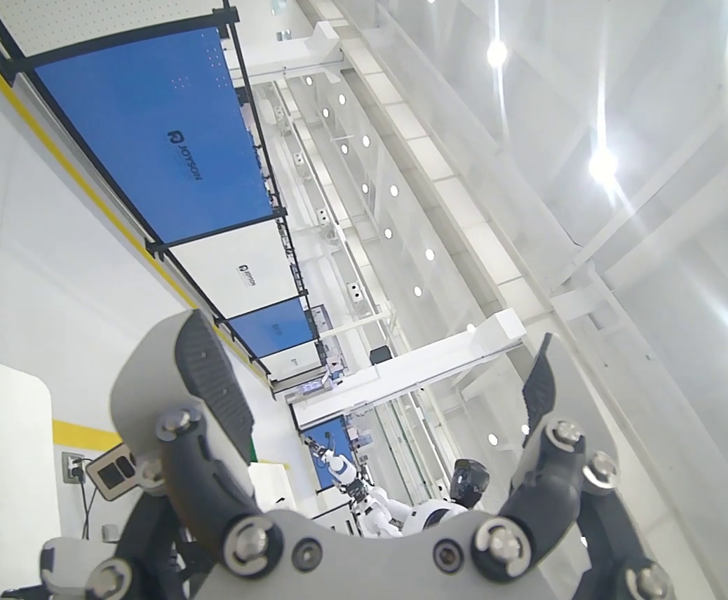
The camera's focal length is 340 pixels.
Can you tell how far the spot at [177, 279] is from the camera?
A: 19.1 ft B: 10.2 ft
B
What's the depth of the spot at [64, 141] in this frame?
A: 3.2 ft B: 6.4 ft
B
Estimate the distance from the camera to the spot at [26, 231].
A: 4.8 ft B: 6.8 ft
A
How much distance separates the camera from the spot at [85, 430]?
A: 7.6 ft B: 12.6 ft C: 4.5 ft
C
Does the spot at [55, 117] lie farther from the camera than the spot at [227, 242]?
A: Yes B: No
B
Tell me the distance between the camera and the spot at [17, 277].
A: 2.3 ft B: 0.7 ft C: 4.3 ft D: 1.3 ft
C
